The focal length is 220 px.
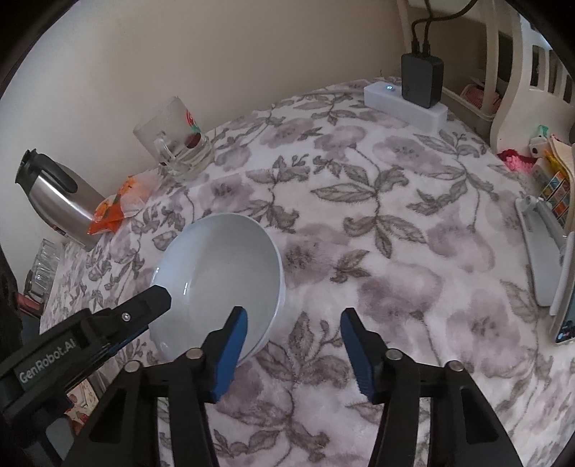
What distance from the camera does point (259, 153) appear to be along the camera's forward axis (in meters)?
0.263

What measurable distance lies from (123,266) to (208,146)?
0.222m

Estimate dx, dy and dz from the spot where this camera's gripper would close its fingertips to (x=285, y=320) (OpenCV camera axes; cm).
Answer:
(-0.6, 1.5, 3.4)

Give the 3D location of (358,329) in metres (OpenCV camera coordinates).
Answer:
(0.032, 0.036, 0.096)

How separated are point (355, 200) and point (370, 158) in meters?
0.060

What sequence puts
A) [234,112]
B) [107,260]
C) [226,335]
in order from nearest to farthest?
[226,335] → [107,260] → [234,112]

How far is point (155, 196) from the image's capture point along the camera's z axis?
11.97 inches

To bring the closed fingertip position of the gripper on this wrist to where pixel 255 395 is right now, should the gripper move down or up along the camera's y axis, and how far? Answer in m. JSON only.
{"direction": "down", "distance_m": 0.072}

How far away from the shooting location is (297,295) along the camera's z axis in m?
0.169

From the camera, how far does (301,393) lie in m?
0.135

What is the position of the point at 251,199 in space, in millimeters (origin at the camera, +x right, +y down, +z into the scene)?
(-42, -58, 228)

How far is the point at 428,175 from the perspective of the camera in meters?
0.179

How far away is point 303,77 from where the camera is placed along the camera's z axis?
31.6 cm

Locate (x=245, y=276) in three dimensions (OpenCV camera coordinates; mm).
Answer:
(-33, 17, 156)

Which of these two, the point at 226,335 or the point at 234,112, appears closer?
the point at 226,335

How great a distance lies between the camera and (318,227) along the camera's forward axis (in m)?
0.189

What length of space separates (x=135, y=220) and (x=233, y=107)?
271mm

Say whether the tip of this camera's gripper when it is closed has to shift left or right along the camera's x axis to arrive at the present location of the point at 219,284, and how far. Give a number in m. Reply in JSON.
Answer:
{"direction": "left", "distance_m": 0.058}

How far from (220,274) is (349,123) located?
24.0cm

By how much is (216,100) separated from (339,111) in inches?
9.20

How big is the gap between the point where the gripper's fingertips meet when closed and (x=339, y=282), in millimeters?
51

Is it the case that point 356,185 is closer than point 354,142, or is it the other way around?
point 356,185

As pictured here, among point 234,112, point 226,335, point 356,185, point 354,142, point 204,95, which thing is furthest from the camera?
point 234,112

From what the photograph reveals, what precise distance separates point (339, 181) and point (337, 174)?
10mm

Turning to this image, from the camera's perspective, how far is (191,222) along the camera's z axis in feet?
0.800

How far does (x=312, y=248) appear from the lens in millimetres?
182

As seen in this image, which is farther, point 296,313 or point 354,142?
point 354,142
